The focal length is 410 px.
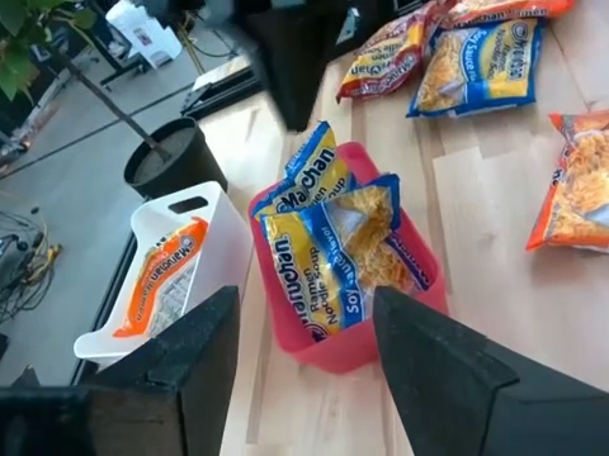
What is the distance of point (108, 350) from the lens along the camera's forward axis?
1.178 ft

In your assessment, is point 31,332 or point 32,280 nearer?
point 31,332

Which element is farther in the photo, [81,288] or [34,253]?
[34,253]

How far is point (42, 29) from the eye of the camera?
348 millimetres

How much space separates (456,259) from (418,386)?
0.285m

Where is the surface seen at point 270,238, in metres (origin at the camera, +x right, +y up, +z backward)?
(-0.028, -0.009, -0.332)

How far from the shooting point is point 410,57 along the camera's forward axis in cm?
48.0

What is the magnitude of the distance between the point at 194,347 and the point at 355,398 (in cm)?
27.5

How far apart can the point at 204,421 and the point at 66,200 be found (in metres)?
3.860

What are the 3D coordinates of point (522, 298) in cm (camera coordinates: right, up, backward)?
(15.5, -5.1, -30.6)

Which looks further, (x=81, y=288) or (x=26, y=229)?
(x=26, y=229)

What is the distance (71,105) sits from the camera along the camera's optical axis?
17.029ft

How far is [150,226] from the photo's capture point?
0.481m

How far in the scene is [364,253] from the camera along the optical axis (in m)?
0.318

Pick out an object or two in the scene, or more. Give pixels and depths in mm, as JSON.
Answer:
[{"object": "white tray", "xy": [166, 271], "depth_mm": 383}, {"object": "red tray", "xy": [349, 352], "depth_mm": 305}]

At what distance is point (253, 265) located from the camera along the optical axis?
0.444 metres

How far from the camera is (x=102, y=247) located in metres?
2.588

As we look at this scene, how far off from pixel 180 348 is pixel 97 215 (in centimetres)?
321.6
